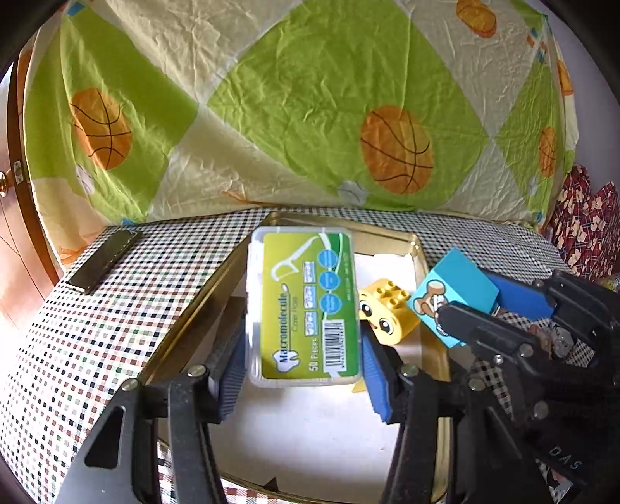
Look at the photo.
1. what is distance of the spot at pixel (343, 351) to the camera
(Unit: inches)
It's roughly 3.8 inches from the lens.
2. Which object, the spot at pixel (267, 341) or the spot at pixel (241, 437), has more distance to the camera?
The spot at pixel (241, 437) is the more distant one.
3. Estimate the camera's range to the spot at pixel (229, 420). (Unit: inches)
I'd estimate 5.3 inches.
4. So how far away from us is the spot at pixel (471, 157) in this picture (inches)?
13.9 inches.
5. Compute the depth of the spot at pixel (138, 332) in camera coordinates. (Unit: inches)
I'd estimate 7.6 inches.
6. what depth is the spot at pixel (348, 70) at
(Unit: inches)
It's 10.0 inches away.
